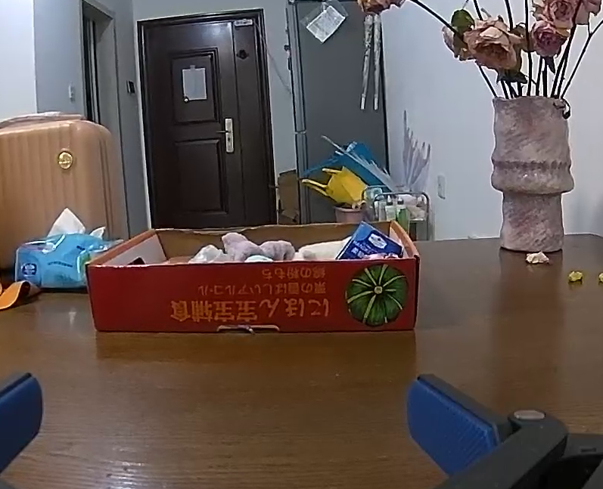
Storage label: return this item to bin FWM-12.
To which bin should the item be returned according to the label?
The item should be returned to bin FWM-12.
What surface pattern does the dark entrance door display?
The door displays recessed rectangular panels.
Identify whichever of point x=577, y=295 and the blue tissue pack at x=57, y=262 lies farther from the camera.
the blue tissue pack at x=57, y=262
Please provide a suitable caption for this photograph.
An open box of assorted items rests on a wooden table in a domestic interior.
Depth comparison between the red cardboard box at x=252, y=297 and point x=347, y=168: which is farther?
point x=347, y=168
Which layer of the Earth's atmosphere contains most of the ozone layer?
The stratosphere
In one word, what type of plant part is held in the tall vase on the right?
Flowers
